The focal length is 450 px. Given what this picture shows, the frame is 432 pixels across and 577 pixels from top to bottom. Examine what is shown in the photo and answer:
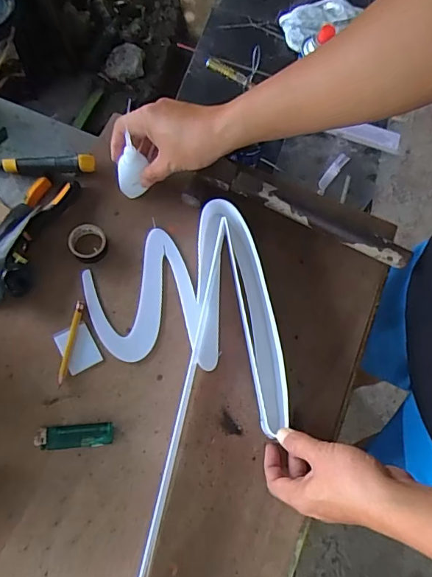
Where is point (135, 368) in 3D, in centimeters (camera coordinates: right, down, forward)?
(-9.2, 9.2, 51.9)

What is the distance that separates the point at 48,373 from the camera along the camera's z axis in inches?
20.06

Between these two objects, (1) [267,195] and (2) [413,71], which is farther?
(1) [267,195]

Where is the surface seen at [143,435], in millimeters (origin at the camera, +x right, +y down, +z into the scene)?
(-80, 162, 496)

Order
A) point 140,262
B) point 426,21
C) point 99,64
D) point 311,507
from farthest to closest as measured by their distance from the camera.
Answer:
1. point 99,64
2. point 140,262
3. point 311,507
4. point 426,21

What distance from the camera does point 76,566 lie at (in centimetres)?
45.1

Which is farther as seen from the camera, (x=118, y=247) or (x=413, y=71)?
(x=118, y=247)

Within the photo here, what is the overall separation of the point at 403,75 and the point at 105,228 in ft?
1.205

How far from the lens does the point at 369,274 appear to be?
57.6 centimetres

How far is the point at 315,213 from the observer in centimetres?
57.8

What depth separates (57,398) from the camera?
50.2 cm

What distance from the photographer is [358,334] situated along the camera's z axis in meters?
0.545

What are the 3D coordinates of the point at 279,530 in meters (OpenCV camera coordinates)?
(0.067, 0.256, 0.475)

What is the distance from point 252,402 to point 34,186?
0.388 m

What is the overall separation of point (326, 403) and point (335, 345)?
0.072 m

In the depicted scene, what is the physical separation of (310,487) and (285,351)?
16.7 centimetres

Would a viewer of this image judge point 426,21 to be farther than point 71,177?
No

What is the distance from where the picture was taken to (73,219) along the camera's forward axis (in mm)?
563

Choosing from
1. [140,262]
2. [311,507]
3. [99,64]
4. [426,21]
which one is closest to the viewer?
[426,21]

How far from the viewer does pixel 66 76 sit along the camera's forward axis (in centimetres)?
137.6

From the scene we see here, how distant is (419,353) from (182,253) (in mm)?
306

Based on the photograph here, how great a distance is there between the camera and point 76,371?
0.514m

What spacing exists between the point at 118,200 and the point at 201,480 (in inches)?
13.92
